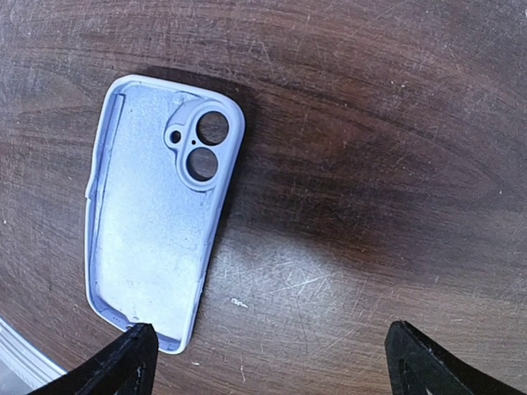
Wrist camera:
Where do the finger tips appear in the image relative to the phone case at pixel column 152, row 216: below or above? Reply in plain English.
The finger tips appear below the phone case at pixel column 152, row 216 in the image.
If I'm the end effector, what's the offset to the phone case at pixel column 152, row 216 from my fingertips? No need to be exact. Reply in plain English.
6 cm to the left, 2 cm up and 6 cm forward.
